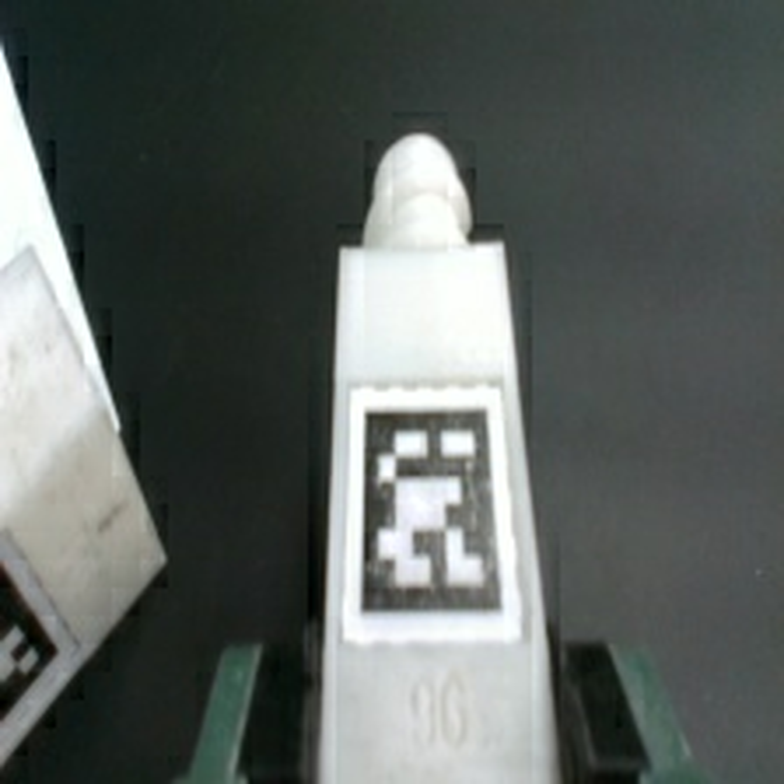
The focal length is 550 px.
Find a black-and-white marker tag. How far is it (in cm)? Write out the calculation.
Pixel: (428, 533)
Opposite edges: (348, 516), (509, 512)
Size in pixels = √((509 − 348)² + (516 − 512)²) = 161 px
Physical size ≈ 2.1 cm
Depth = focal length × physical size ÷ size in pixels = 550 × 2.1 ÷ 161 = 7.2 cm
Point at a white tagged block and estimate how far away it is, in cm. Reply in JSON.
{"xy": [78, 544], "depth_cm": 9.7}
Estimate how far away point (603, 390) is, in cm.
12.7
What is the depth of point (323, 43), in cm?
17.9
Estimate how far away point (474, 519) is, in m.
0.072
